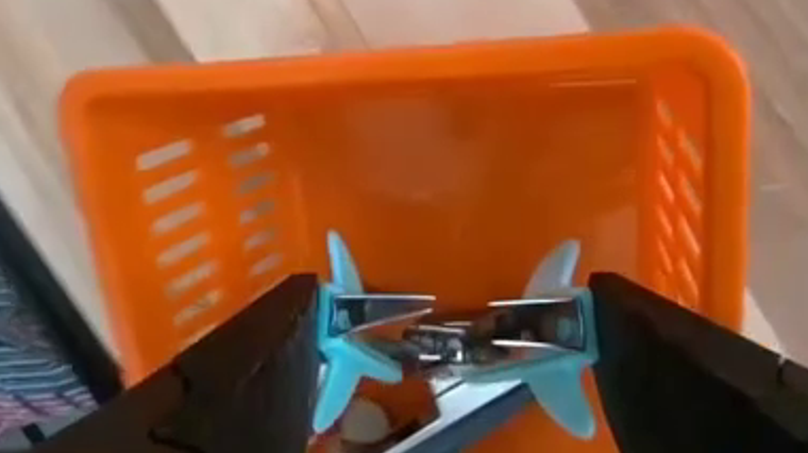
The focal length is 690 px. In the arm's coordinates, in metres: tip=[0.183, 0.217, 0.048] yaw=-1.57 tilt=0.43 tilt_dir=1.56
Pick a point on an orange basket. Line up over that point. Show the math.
Orange basket: at (152, 181)
Where the gripper would land: (547, 186)
Gap right in the image: about -0.063 m
Gap up in the image: about 0.010 m
Image right, in the arm's axes = (cos(yaw), sin(yaw)) = (cos(-1.57), sin(-1.57)) = (0.001, -1.000)
Image up, in the arm's axes = (-sin(yaw), cos(yaw)) = (1.000, 0.001)
Move = gap right * image right + gap up * image up = -0.063 * (0.001, -1.000) + 0.010 * (1.000, 0.001) = (0.010, 0.063) m
New position = tip + move = (0.183, 0.217) + (0.010, 0.063) = (0.193, 0.280) m
Length of the move = sqrt(0.010^2 + 0.063^2) = 0.064 m
Lined up before moving (within 0.02 m)? 0.064 >= 0.02, so no
